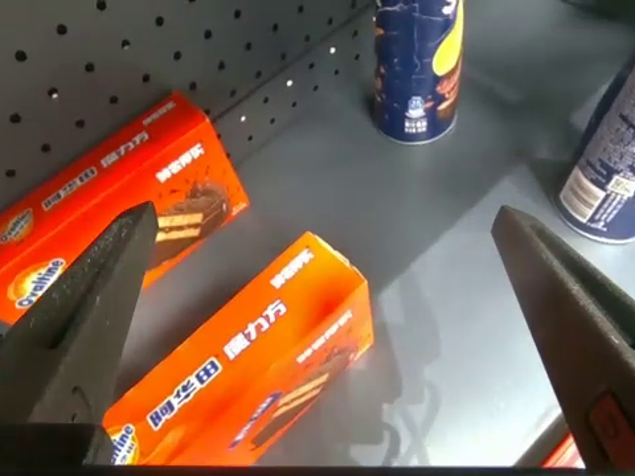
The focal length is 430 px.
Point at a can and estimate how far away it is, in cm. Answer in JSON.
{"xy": [418, 24], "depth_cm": 24.9}
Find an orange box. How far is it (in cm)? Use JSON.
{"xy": [160, 163], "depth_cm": 25.8}
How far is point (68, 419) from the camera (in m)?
0.075
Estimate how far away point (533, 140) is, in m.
0.332
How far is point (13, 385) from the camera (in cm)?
6.9
